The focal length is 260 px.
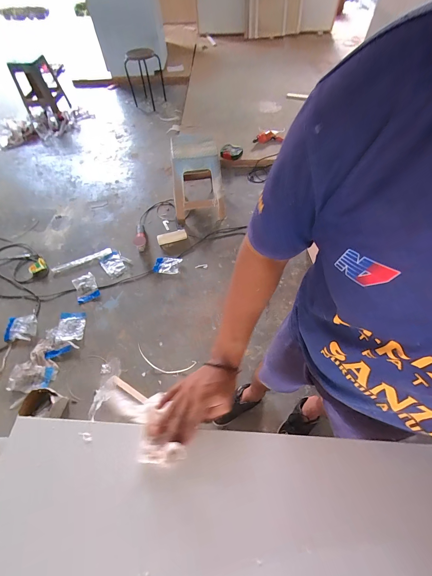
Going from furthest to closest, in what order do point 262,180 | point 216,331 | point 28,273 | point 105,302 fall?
1. point 262,180
2. point 28,273
3. point 105,302
4. point 216,331

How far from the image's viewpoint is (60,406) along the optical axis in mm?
1231

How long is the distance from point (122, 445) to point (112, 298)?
1264 mm

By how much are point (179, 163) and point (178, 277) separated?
665 millimetres

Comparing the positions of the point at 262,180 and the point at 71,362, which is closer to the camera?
the point at 71,362

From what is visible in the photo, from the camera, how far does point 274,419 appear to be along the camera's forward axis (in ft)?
3.845

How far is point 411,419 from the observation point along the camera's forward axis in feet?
1.074

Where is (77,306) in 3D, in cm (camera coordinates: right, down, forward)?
(-83.4, 11.4, 154.8)

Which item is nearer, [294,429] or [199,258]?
[294,429]

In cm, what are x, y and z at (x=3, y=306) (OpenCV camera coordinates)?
(-131.2, 11.4, 158.0)

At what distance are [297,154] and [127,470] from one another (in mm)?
463

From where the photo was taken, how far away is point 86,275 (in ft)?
5.345

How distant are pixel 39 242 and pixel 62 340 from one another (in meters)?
0.798

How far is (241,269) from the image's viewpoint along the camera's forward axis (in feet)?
1.369

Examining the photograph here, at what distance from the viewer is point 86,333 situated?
1.452 metres

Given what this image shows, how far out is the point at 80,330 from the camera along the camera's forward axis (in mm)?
1445

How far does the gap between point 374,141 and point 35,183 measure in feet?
8.965

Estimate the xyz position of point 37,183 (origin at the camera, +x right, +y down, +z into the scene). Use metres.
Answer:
(-1.536, -0.903, 2.210)

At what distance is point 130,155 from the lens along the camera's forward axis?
2267 millimetres

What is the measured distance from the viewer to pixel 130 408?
1.520 ft

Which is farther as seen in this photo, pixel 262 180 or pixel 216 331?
pixel 262 180

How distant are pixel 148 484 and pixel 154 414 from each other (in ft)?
0.303

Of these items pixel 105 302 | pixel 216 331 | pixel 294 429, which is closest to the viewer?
pixel 294 429
